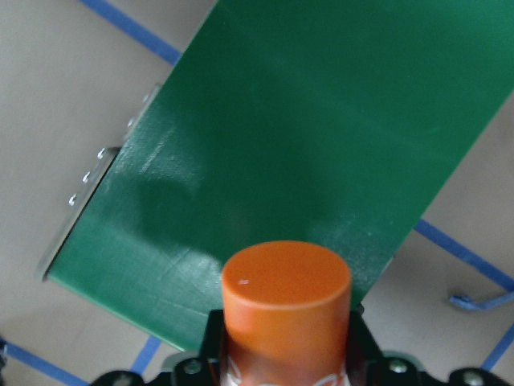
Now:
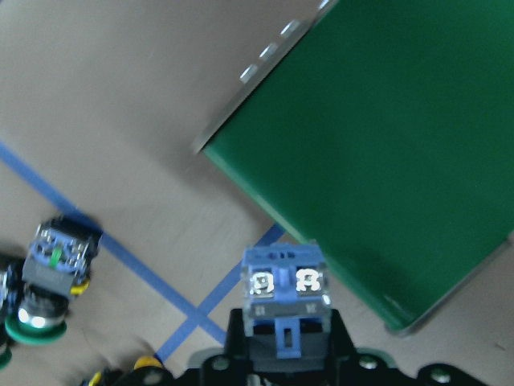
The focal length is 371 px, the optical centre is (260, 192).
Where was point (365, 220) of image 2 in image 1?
hidden
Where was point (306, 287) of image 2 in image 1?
out of view
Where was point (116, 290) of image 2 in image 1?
out of view
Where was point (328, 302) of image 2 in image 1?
moved
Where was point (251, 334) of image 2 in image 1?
moved
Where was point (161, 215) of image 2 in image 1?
[57, 317]
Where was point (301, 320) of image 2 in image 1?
moved
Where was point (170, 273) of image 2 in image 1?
[80, 369]
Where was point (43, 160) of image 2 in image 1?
out of view
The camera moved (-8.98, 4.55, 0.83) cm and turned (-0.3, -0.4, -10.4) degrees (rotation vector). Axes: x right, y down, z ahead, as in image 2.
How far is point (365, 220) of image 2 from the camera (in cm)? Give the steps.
Match in image 1: hidden, so can't triangulate
Depth by eye: about 19.5 cm
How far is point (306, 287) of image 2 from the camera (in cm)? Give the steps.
Match in image 1: out of view, so can't triangulate
Depth by eye: about 12.6 cm
